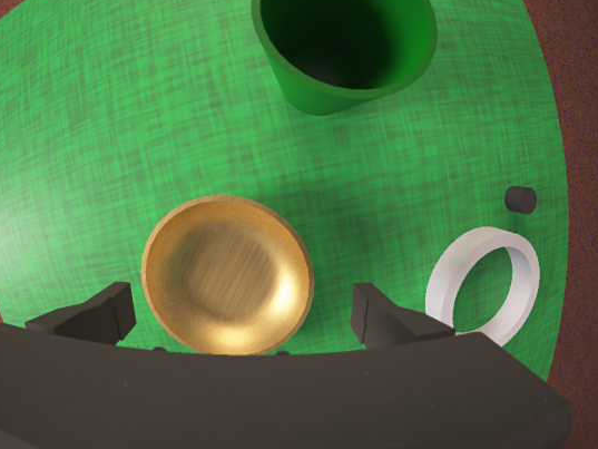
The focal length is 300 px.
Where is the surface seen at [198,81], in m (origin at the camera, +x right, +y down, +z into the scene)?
(-0.060, -0.087, 0.164)

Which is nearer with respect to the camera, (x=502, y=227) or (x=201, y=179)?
(x=201, y=179)

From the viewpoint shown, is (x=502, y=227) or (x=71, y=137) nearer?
(x=71, y=137)

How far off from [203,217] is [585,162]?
1502 millimetres

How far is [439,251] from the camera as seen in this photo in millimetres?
194

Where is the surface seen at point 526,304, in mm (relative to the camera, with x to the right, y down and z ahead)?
(175, 62, 183)

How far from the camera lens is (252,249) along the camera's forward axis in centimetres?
18.0

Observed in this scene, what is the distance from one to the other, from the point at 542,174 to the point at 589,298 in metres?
1.572

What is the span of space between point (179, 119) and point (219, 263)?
9.2 cm

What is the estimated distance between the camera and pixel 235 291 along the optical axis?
7.26 inches

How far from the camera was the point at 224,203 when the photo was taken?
0.160 meters

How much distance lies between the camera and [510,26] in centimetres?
16.9

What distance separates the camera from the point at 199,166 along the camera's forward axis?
0.174m

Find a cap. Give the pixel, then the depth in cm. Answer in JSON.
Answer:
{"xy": [520, 199], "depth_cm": 17.4}

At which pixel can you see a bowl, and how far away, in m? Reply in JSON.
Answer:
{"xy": [227, 276], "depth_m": 0.182}

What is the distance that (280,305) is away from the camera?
7.20 inches

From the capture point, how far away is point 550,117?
0.604 feet

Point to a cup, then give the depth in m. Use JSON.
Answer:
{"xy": [342, 27], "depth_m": 0.136}

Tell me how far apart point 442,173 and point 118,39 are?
237 mm
